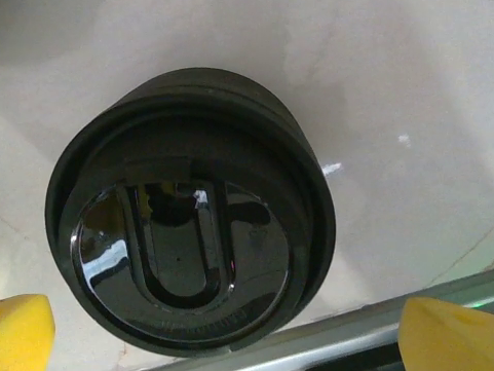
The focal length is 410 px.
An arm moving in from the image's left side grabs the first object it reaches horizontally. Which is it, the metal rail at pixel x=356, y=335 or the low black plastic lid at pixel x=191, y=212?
the low black plastic lid
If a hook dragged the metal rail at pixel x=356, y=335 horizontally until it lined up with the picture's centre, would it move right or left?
left
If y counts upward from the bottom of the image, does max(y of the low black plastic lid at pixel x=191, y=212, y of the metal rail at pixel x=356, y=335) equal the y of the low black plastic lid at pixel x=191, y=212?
yes
